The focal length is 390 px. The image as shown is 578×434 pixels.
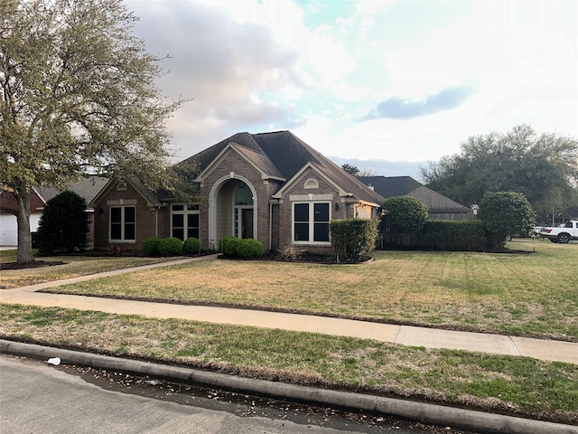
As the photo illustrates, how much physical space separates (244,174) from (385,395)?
1661 cm

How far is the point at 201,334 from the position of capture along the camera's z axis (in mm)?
6121

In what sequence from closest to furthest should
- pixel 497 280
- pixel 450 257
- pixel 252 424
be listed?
pixel 252 424, pixel 497 280, pixel 450 257

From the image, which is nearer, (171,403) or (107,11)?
(171,403)

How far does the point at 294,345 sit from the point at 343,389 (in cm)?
138

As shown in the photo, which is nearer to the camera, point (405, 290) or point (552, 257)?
point (405, 290)

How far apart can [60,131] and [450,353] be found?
14339mm

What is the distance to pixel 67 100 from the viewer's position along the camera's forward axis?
1463cm

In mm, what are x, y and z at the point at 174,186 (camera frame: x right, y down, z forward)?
(-5809, -1538, 20047)

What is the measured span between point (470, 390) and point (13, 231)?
3613 cm

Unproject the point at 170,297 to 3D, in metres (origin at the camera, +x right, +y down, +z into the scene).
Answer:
(-2.71, 1.82, 8.98)

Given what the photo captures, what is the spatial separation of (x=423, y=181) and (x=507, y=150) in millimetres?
14685

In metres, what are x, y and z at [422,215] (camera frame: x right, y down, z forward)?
(7.87, -0.08, 23.28)

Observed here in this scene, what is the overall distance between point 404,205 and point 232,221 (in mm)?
10081

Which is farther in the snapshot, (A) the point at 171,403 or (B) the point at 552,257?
(B) the point at 552,257

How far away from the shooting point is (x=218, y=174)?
20.4 metres

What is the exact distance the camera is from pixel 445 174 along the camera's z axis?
44.7 metres

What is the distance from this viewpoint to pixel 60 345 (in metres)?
5.88

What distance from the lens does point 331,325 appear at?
22.0 feet

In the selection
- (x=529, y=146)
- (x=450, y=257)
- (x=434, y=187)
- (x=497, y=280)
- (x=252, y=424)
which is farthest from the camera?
(x=434, y=187)

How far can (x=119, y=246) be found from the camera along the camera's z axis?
2248 cm

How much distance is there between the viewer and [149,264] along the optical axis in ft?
51.7

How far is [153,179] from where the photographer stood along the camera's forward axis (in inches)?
688
